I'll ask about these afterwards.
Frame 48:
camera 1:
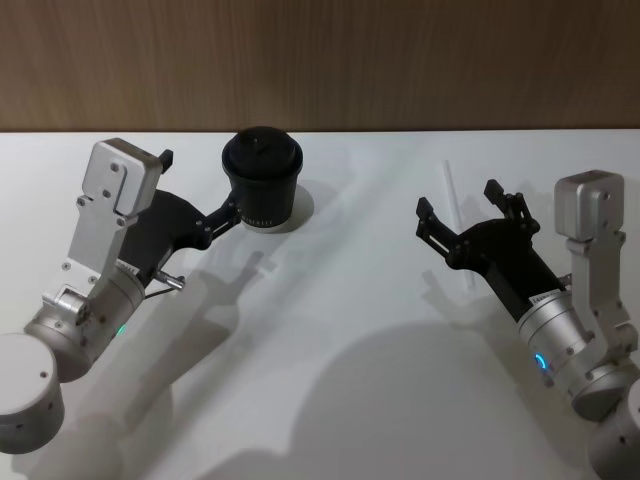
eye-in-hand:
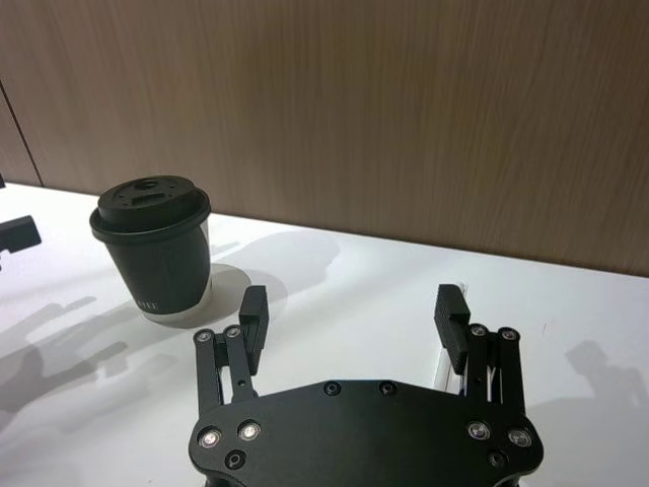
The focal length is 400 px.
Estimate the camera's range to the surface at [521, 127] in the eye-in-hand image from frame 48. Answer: It's 347 mm away.
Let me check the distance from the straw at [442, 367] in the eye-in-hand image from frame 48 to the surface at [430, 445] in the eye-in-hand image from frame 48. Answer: Best guess: 200 mm.
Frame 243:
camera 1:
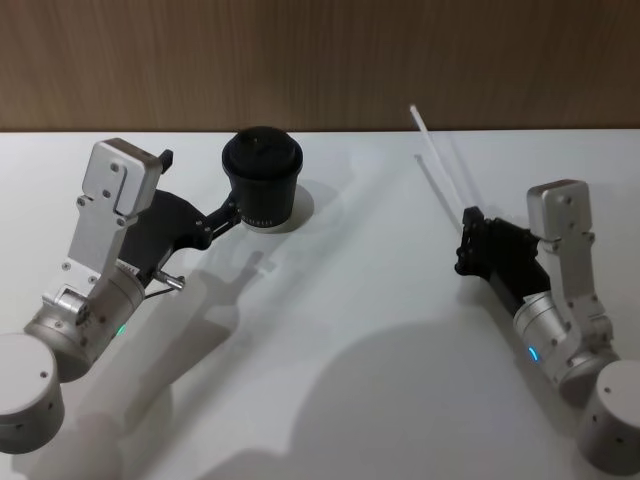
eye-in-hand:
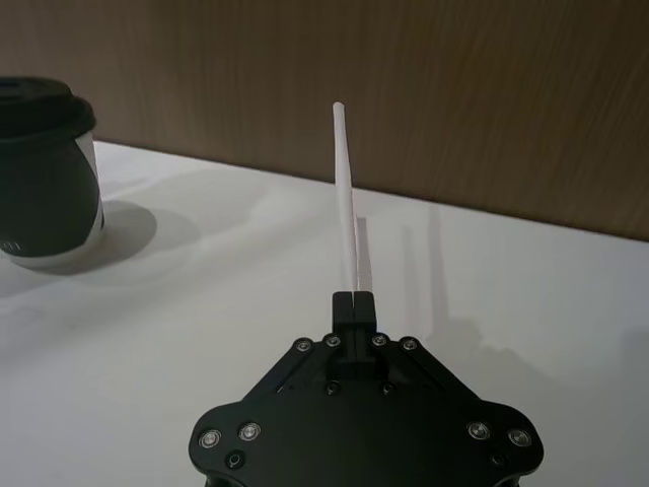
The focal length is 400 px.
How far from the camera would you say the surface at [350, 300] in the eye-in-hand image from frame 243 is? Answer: Roughly 168 mm from the viewpoint.
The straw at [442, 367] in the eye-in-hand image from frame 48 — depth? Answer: It's about 290 mm away.
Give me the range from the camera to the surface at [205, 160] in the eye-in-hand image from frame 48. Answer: That's 471 mm.
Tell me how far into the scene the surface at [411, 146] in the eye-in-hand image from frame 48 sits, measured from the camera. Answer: 385 mm, roughly.
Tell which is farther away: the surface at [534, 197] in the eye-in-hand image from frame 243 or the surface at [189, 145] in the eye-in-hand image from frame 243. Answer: I'd go with the surface at [189, 145] in the eye-in-hand image from frame 243.
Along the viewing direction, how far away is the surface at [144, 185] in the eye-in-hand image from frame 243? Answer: Maybe 364 mm.
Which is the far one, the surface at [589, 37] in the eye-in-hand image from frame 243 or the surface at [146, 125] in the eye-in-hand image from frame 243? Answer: I think the surface at [146, 125] in the eye-in-hand image from frame 243.
